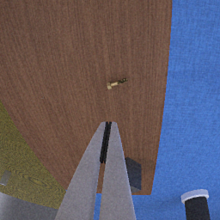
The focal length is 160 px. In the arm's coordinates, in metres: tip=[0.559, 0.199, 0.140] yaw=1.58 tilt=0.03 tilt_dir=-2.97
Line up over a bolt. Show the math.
Bolt: at (116, 83)
Going straight down, the gripper lands at: (118, 77)
Error right in the image ≈ -0.002 m
Error up in the image ≈ -0.004 m
Image right, in the arm's axes = (cos(yaw), sin(yaw)) = (cos(1.58), sin(1.58)) = (-0.009, 1.000)
Image up, in the arm's axes = (-sin(yaw), cos(yaw)) = (-1.000, -0.009)
Move = error right · image right + error up · image up = -0.002 · (-0.009, 1.000) + (-0.004) · (-1.000, -0.009) = (0.004, -0.002) m
New position = tip + move = (0.559, 0.199) + (0.004, -0.002) = (0.563, 0.197) m
Distance to move = √(0.004² + (-0.002)²) = 0.004 m
Lined up before the move (within 0.02 m)? 0.004 < 0.02, so yes
